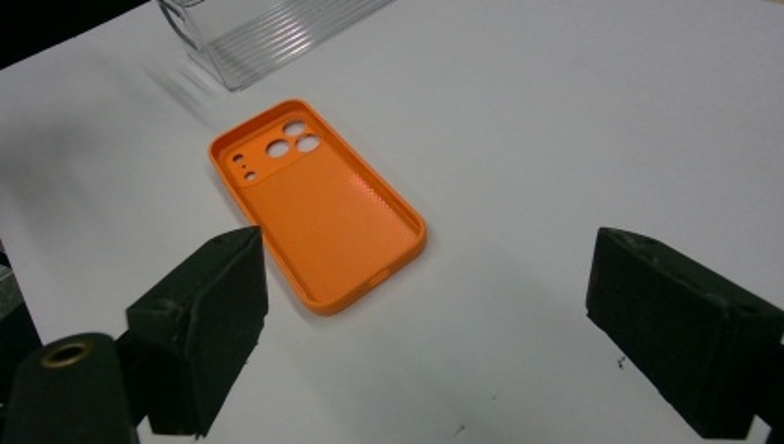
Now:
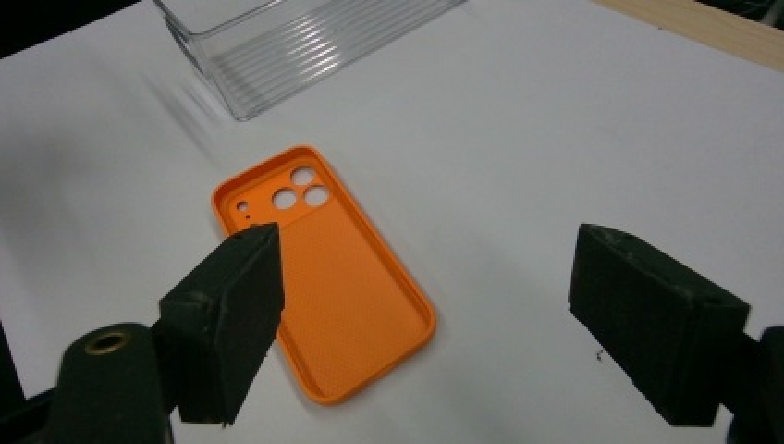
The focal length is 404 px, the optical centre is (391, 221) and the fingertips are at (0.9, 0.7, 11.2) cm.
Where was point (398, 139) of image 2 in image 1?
[383, 90]
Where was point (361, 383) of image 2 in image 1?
[355, 289]
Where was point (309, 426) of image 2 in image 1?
[308, 335]
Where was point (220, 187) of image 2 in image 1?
[216, 141]
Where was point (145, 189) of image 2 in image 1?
[146, 155]
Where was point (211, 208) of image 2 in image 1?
[209, 161]
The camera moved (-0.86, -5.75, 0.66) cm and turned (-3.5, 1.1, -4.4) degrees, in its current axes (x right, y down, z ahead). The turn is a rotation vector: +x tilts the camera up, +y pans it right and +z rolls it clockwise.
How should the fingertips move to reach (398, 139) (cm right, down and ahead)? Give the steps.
Match in image 1: (383, 90)
Lens distortion: small
Without the rotation = (383, 90) rotated by (3.5, -1.1, 4.4) degrees = (386, 62)
Disparity in y = 62 - 139 = -77 px
Pixels from centre = 62 - 221 = -159 px
Depth = (focal length · move down - pixels from centre · move ahead) / disparity = (404 · (-5.75) - (-159) · 0.66) / (-77) = (-2323 - (-104.94)) / (-77) = -2218.06 / (-77) = 28.8 cm
Right of the camera = (x - centre x) · depth / focal length = (398 - 391) · 28.8 / 404 = 0.5 cm
Down from the camera = (y - centre y) · depth / focal length = (139 - 221) · 28.8 / 404 = -5.8 cm
Offset = (right, down, depth) - fingertips = (0.5, -5.8, 28.8) - (0.9, 0.7, 11.2) = (-0.4, -6.5, 17.6) cm
Would closing now pinch that exact spot? no
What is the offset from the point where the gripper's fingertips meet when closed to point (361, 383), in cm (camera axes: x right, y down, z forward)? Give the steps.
Match in image 1: (355, 289)
Lens distortion: small
Without the rotation = (355, 289) rotated by (3.5, -1.1, 4.4) degrees = (343, 261)
Disparity in y = 261 - 383 = -122 px
Pixels from centre = 261 - 221 = 40 px
Depth = (focal length · move down - pixels from centre · move ahead) / disparity = (404 · (-5.75) - 40 · 0.66) / (-122) = (-2323 - 26.4) / (-122) = -2349.4 / (-122) = 19.3 cm
Right of the camera = (x - centre x) · depth / focal length = (361 - 391) · 19.3 / 404 = -1.4 cm
Down from the camera = (y - centre y) · depth / focal length = (383 - 221) · 19.3 / 404 = 7.7 cm
Offset = (right, down, depth) - fingertips = (-1.4, 7.7, 19.3) - (0.9, 0.7, 11.2) = (-2.3, 7.0, 8.1) cm
Would closing now pinch that exact spot? no
